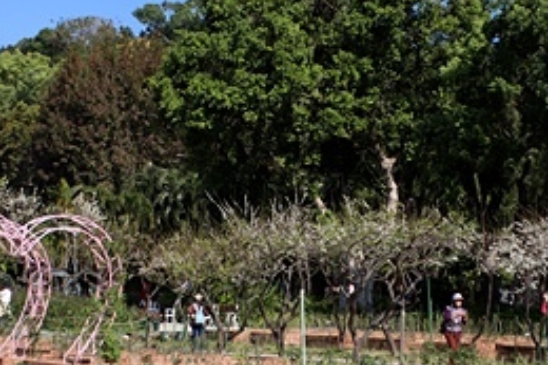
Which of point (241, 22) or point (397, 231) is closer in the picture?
point (397, 231)

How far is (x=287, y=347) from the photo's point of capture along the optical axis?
2402cm

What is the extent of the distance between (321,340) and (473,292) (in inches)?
441

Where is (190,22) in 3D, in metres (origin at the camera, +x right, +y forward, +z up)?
(-3.93, 58.59, 7.60)

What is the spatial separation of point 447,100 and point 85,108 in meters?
18.5

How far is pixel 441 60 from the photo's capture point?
35.1 meters

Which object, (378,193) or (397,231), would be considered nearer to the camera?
(397,231)

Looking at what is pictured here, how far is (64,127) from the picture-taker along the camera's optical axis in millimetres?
48276

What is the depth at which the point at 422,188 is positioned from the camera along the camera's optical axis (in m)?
36.3

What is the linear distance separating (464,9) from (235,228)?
11333 mm

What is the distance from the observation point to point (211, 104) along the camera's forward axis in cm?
3535

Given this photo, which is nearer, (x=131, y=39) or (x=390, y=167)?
(x=390, y=167)

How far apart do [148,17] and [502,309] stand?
4326cm

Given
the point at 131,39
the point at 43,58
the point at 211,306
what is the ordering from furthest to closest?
1. the point at 43,58
2. the point at 131,39
3. the point at 211,306

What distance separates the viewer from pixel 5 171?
178 feet

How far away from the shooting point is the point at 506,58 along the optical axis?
30797 mm

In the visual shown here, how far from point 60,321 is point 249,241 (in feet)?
14.2

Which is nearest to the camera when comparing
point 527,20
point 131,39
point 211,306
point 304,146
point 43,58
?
point 211,306

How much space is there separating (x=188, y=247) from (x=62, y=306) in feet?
10.5

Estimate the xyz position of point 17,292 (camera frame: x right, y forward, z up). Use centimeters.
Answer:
(-671, 3239, -289)

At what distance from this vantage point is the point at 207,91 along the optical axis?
35.2 metres

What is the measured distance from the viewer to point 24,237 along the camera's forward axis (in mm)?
17795

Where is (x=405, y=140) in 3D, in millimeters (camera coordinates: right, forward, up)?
(3790, 34968, 1212)
